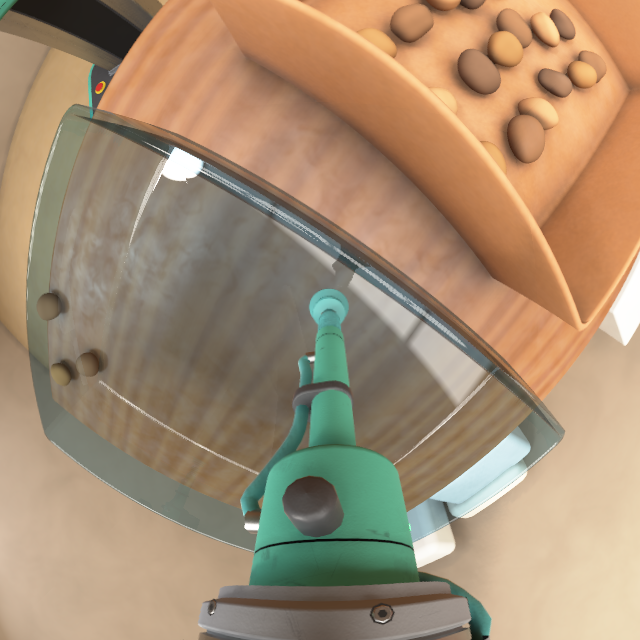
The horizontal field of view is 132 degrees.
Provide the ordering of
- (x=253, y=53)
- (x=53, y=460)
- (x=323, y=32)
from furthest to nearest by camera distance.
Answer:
1. (x=53, y=460)
2. (x=253, y=53)
3. (x=323, y=32)

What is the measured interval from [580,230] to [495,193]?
7.63 inches

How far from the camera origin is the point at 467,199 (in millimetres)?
185

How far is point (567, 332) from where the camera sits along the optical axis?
342mm

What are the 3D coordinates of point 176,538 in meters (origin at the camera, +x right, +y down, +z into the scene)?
(-0.805, 1.226, 1.064)

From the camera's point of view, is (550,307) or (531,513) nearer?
(550,307)

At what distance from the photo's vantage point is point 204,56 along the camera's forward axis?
19.8cm

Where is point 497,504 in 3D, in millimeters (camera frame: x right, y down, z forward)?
(999, 1038, 1089)

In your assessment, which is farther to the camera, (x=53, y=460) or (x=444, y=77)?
(x=53, y=460)

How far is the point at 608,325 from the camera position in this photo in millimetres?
741

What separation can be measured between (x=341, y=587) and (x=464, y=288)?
347 mm

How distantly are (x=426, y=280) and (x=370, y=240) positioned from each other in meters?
0.084

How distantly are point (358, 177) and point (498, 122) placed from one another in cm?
19.5

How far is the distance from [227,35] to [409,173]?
277 mm

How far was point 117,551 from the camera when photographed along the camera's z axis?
78.4 cm

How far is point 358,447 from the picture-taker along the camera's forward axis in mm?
73

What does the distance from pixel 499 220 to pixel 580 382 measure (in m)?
1.601

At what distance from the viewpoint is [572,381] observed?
1066mm

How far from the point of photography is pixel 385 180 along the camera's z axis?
26.7 centimetres

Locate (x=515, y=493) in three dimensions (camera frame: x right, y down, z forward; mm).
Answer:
(1066, 946, 1035)

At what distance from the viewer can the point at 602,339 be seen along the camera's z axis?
3.170ft

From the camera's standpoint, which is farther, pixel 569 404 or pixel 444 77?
pixel 569 404

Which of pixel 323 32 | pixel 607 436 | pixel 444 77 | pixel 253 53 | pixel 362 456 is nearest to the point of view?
pixel 362 456
